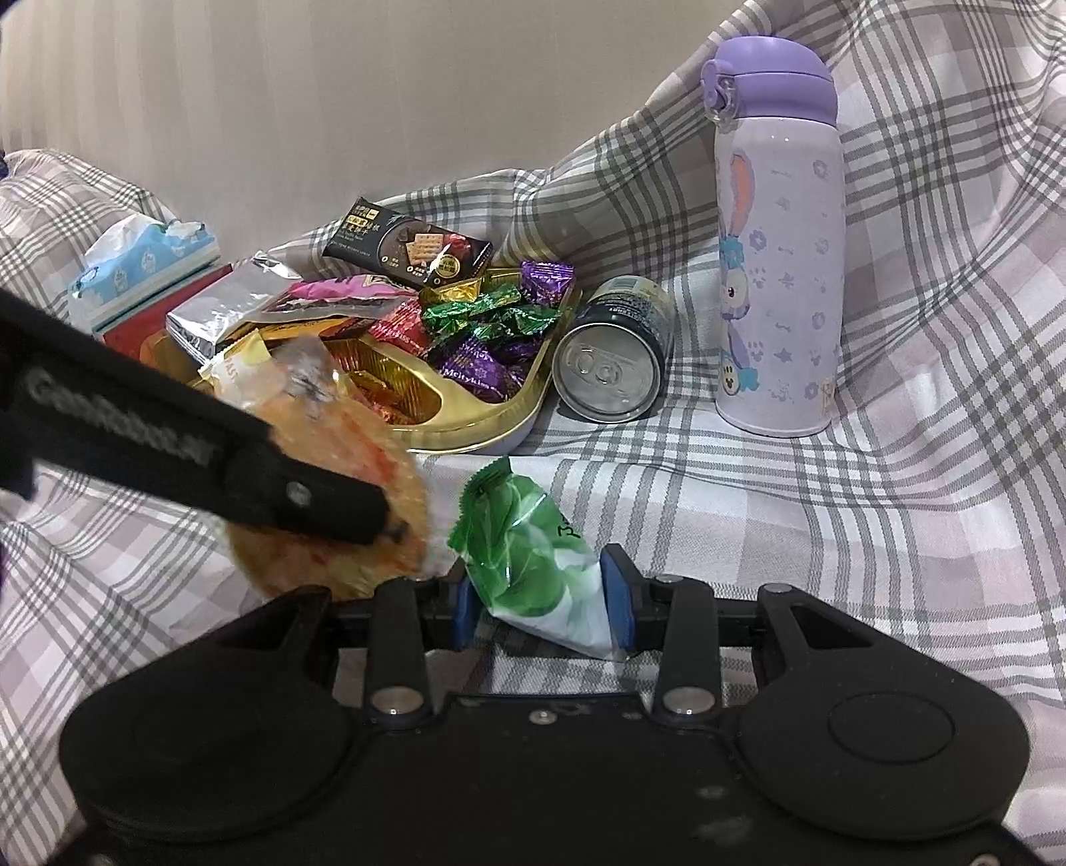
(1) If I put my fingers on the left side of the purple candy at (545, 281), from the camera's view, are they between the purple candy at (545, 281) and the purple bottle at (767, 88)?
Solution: no
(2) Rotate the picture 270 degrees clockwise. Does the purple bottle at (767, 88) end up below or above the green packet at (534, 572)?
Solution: above
